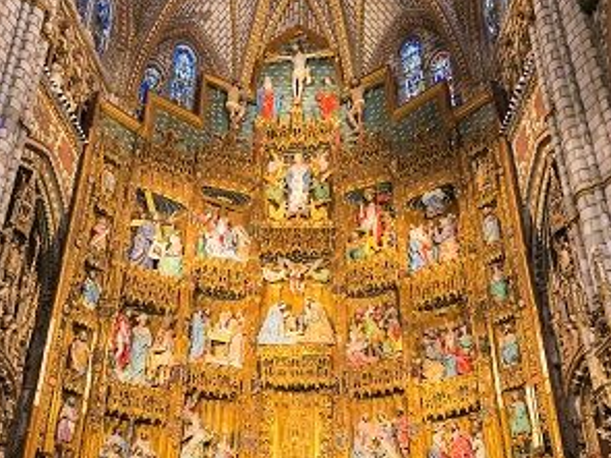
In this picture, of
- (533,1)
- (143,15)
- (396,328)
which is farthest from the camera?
(143,15)

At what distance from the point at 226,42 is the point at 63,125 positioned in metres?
10.7

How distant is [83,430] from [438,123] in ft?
46.5

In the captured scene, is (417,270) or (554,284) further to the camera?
(417,270)

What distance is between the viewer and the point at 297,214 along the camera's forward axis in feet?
79.6

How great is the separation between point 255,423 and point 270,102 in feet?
43.5

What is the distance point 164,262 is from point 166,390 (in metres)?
4.22

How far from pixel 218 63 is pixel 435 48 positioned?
815 cm

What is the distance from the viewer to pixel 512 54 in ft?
71.3

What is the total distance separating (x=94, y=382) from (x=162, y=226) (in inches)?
226

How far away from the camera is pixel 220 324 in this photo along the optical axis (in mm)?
21959

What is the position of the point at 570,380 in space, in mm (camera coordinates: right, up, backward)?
(5773, -3311, -16639)

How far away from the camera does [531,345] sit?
18.3 m

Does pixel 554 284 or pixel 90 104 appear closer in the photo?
pixel 554 284

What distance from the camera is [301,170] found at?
25.4 m

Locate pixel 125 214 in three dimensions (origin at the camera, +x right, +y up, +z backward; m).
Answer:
(-5.22, 0.39, -22.34)

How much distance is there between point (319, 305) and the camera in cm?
2240

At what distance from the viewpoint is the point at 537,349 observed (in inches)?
711

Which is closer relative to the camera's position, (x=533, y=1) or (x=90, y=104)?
(x=533, y=1)

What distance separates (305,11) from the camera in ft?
102

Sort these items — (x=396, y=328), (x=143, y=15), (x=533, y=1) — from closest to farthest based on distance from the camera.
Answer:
(x=533, y=1) < (x=396, y=328) < (x=143, y=15)

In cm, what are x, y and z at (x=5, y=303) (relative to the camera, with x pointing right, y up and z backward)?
(-654, -164, -1661)

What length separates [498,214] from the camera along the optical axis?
21.1m
